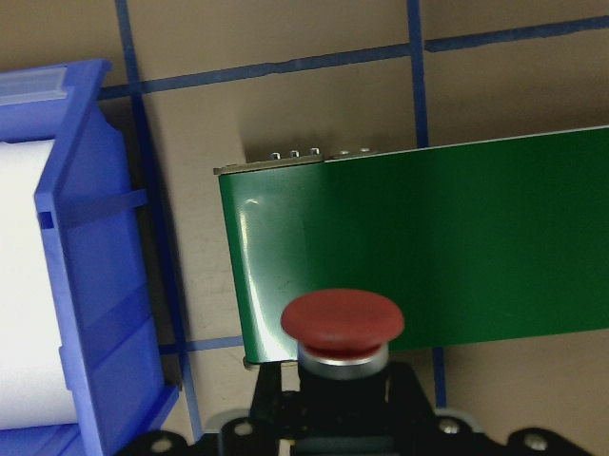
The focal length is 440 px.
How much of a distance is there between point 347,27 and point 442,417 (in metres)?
0.330

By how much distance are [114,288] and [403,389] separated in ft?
0.906

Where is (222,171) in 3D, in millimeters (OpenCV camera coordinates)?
(-62, -42, 321)

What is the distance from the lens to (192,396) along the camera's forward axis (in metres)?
0.434

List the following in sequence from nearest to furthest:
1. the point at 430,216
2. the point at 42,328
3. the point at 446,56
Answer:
the point at 430,216 < the point at 446,56 < the point at 42,328

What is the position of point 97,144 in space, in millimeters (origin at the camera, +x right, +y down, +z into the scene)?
(-159, -65, 335)

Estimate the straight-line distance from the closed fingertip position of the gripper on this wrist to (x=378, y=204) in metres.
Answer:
0.182

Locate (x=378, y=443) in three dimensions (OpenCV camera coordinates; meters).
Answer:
(0.020, 0.059, 0.122)

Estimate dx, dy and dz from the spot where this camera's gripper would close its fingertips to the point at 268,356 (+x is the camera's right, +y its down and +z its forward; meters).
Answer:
(-0.042, 0.042, 0.184)

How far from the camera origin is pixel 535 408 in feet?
1.380

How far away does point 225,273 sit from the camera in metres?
0.409

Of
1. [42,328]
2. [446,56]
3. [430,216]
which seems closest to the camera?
[430,216]

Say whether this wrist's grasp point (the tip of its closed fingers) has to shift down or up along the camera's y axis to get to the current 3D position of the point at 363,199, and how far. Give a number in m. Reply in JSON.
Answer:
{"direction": "up", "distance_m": 0.079}

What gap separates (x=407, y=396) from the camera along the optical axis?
0.431 feet

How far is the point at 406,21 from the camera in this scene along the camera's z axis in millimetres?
361

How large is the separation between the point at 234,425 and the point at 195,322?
32.1cm

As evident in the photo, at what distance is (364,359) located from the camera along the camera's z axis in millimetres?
139

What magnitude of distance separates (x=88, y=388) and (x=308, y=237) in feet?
0.579

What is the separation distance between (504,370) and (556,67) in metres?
0.272

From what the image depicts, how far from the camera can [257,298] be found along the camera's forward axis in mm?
337

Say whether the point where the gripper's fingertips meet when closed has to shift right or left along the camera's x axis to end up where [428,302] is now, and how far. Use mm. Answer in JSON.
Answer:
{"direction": "right", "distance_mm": 79}

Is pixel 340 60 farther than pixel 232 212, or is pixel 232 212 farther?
pixel 340 60

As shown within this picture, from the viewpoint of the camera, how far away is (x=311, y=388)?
142 millimetres

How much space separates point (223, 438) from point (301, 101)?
0.313 m

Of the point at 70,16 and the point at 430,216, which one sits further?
the point at 70,16

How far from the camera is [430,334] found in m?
0.336

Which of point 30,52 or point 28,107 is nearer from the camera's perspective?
point 28,107
